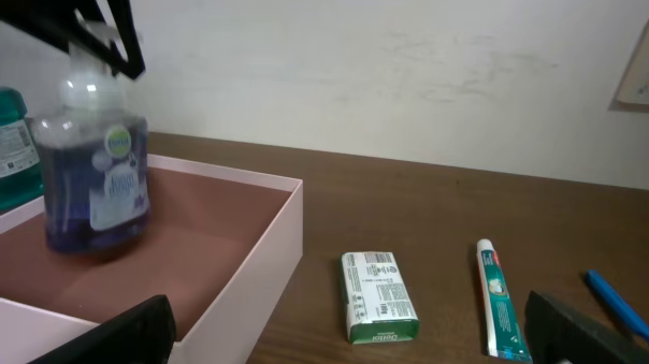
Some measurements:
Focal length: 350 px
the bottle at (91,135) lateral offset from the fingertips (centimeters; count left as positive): 18.0
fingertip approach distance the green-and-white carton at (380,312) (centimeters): 14.1
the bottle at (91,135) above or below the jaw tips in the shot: above
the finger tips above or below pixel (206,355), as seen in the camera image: above
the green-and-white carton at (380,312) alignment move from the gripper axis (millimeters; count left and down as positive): (-31, 138)
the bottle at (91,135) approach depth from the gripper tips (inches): 6.6
